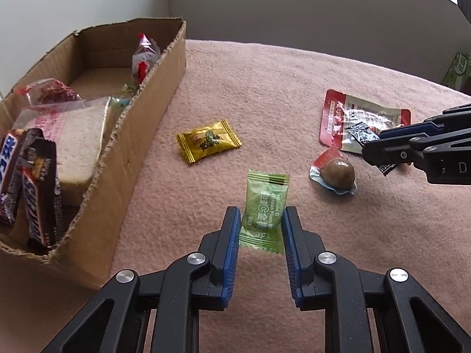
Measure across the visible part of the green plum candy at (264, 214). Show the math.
True size ≈ 4.2 cm
Opposite edges: (260, 250), (270, 173)
Size in the image = sqrt((270 - 260)^2 + (250 - 173)^2) = 78 px
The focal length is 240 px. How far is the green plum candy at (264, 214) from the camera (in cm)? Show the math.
Distance from the camera = focal length * true size / size in the image = 240 * 4.2 / 78 = 12.9 cm
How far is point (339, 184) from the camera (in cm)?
16.9
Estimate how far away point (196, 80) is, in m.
0.249
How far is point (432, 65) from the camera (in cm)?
73.0
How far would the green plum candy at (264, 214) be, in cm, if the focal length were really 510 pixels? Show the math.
Distance from the camera = focal length * true size / size in the image = 510 * 4.2 / 78 = 27.5 cm
